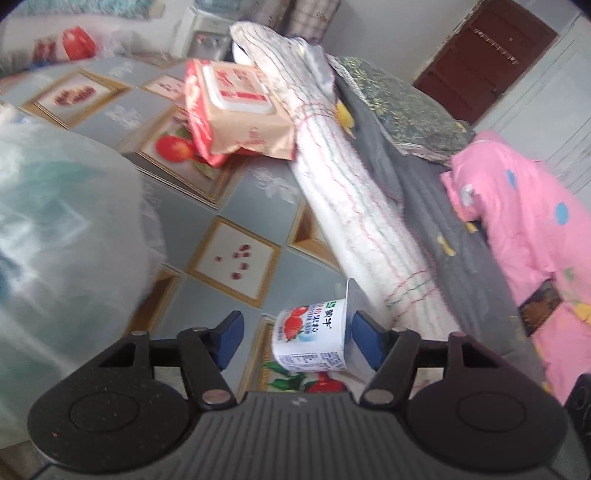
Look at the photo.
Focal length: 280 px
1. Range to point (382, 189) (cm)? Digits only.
28.4
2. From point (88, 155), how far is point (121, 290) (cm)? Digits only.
7.1
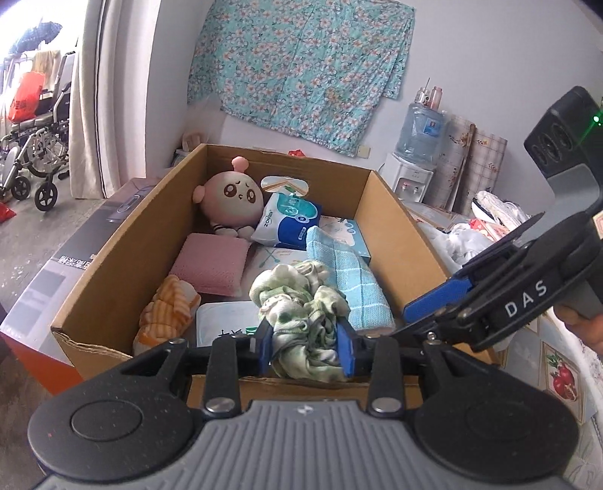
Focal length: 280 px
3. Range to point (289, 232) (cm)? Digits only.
38.7
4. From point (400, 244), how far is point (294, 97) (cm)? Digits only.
158.4
